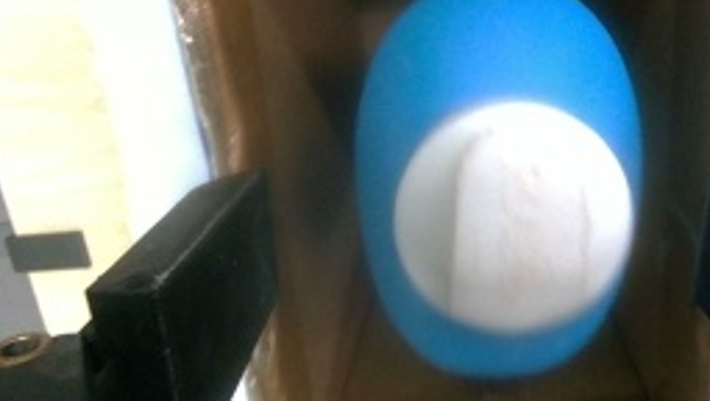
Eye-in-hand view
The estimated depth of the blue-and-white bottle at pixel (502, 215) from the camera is 92 millimetres.
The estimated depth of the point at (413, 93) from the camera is 100 millimetres.
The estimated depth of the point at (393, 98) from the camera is 103 millimetres.
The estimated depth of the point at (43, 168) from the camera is 334 millimetres.
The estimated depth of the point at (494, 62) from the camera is 95 millimetres.
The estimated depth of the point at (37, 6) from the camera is 306 millimetres.
